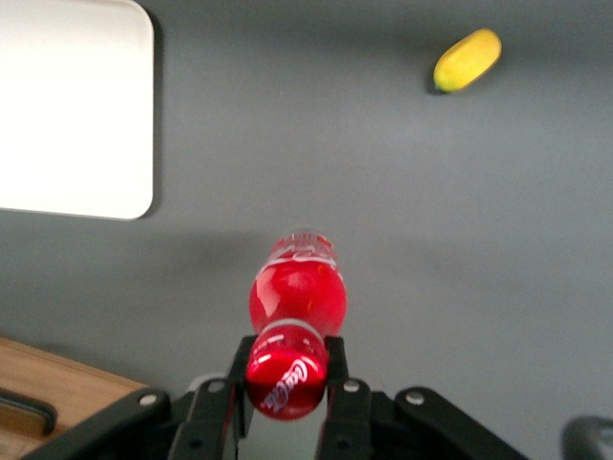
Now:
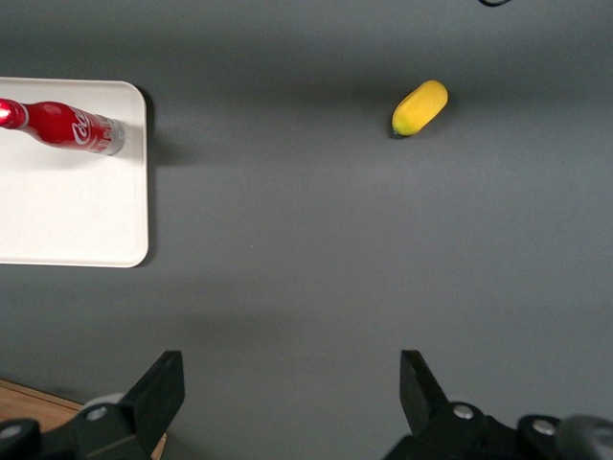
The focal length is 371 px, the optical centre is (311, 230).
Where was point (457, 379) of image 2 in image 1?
[469, 351]
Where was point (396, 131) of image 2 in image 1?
[437, 86]
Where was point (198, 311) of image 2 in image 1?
[205, 270]
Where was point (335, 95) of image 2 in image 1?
[374, 37]
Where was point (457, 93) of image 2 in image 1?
[508, 47]
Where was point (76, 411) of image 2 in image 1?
[74, 369]
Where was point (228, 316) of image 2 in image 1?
[238, 277]
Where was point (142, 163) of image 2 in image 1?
[148, 101]
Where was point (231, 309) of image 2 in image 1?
[241, 269]
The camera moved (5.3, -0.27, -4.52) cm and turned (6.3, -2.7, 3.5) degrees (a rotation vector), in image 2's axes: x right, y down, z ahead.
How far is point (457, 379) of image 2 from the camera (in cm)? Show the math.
Same point in image 1: (469, 351)
Lens distortion: small
With the camera's turn undone = (469, 351) rotated by (-6.3, 2.7, -3.5) degrees = (506, 390)
Parallax in x = 506 - 457 = 49 px
Pixels from centre = 506 - 311 = 195 px
Depth = (focal length · move right - pixels from centre · move ahead) / parallax = (371 · 5.3 - 195 · (-4.52)) / 49 = (1966.3 - (-881.4)) / 49 = 2847.7 / 49 = 58.1 cm
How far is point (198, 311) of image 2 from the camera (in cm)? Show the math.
Same point in image 1: (205, 270)
Lens distortion: small
With the camera's turn undone = (205, 270) rotated by (-6.3, 2.7, -3.5) degrees = (226, 317)
Parallax in x = 226 - 198 = 28 px
Pixels from centre = 226 - 311 = -85 px
Depth = (focal length · move right - pixels from centre · move ahead) / parallax = (371 · 5.3 - (-85) · (-4.52)) / 28 = (1966.3 - 384.2) / 28 = 1582.1 / 28 = 56.5 cm
